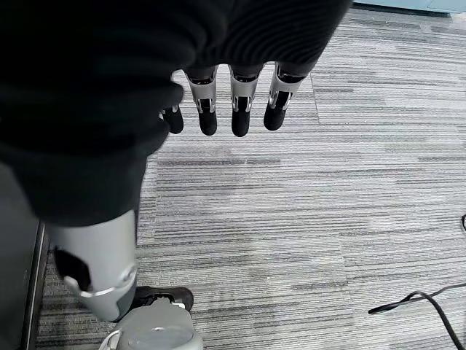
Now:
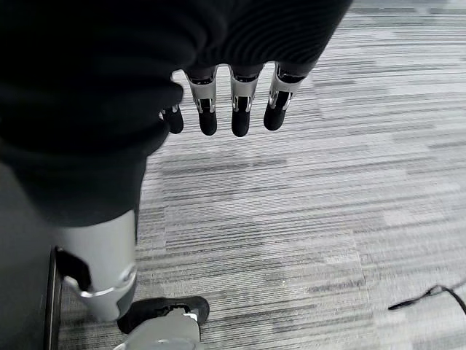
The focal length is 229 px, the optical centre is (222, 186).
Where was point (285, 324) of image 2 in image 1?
[267, 320]
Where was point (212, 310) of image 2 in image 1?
[196, 302]
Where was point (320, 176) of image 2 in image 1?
[312, 178]
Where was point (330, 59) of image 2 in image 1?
[331, 66]
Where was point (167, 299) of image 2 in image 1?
[151, 288]
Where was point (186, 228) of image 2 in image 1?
[176, 219]
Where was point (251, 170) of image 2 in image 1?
[245, 168]
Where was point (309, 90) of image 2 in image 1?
[308, 95]
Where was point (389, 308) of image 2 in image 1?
[369, 311]
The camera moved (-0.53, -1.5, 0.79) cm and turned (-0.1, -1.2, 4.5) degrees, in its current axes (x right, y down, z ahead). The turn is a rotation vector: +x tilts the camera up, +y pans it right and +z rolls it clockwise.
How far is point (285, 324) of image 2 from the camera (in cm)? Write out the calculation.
Same point in image 1: (267, 320)
Lens distortion: small
Corrected for the turn = (267, 320) rotated by (0.1, 1.2, -4.5) degrees = (282, 316)
Parallax in y = 316 - 324 = -8 px, too small to triangulate
Depth by eye: about 52.2 cm
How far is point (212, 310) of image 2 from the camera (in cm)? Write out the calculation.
Same point in image 1: (196, 302)
Lens distortion: small
Corrected for the turn = (196, 302) rotated by (0.1, 1.2, -4.5) degrees = (210, 303)
Parallax in y = 303 - 310 = -7 px, too small to triangulate
Depth by eye: about 52.4 cm
